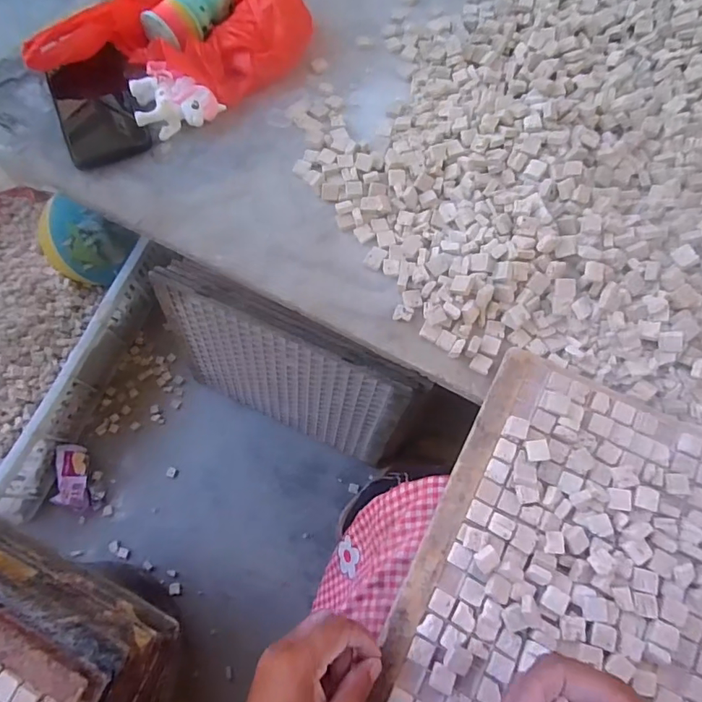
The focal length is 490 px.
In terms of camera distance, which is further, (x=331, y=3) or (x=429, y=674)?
(x=331, y=3)

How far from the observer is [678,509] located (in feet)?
1.231

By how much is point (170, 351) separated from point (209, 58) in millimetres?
574

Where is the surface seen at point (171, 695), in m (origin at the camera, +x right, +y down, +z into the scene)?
(-0.276, 0.525, 0.746)

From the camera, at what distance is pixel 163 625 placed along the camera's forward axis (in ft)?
1.493

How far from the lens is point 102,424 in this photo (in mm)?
894

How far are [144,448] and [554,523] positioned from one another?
0.750 metres

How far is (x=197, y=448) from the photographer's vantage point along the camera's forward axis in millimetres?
893

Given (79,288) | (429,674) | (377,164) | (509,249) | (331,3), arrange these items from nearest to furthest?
(429,674)
(509,249)
(377,164)
(331,3)
(79,288)

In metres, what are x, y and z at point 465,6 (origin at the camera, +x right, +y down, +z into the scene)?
(0.128, -0.394, 0.559)

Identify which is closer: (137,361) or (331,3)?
(331,3)

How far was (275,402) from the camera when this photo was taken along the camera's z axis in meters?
0.814

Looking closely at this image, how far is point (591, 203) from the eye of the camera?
1.421ft

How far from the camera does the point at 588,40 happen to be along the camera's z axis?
20.69 inches

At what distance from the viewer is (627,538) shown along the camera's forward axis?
1.198 ft

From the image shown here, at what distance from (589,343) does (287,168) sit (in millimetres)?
322

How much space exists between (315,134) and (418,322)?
22.6cm

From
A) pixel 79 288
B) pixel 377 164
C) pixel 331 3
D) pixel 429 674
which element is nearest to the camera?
pixel 429 674

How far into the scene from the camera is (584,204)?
434mm

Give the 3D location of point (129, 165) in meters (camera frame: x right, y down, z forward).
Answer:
(-0.225, -0.188, 0.478)

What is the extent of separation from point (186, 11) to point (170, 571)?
80.3 cm

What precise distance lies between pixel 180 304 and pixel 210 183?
22.8 centimetres

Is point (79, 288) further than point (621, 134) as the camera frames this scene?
Yes
